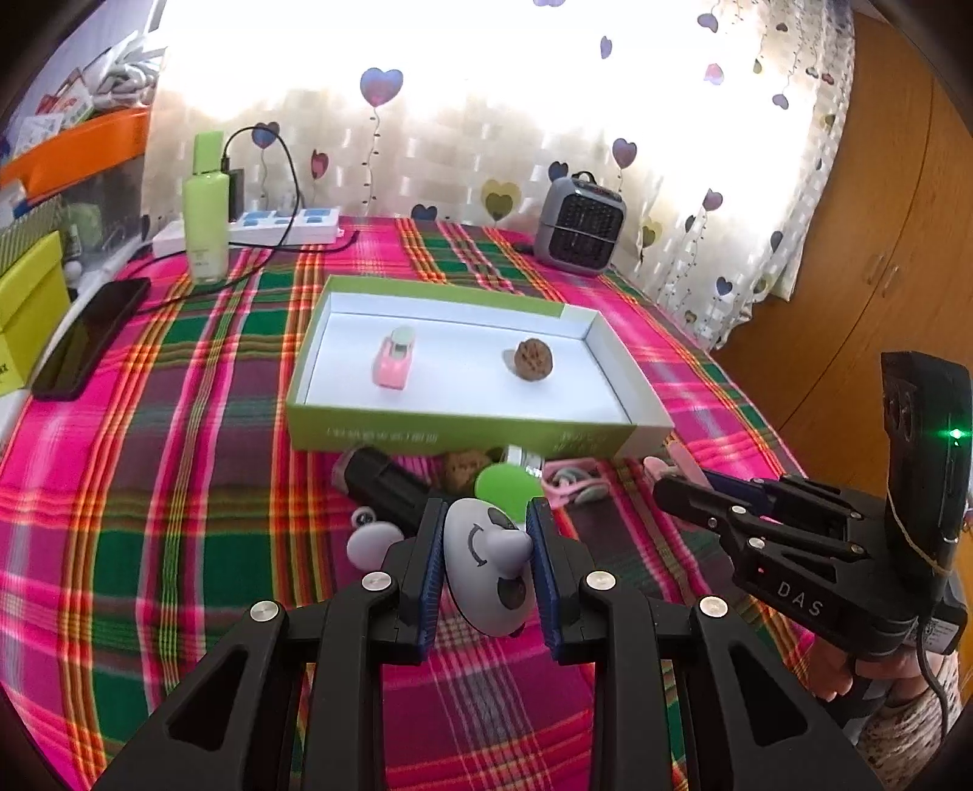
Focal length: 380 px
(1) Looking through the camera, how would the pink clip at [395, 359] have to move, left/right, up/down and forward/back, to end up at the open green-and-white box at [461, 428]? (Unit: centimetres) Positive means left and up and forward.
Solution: (-4.4, -4.2, -3.3)
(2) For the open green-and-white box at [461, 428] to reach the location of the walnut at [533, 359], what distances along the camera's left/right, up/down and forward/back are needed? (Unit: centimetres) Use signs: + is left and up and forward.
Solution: (-4.7, +4.8, +7.2)
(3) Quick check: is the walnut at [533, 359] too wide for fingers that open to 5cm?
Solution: No
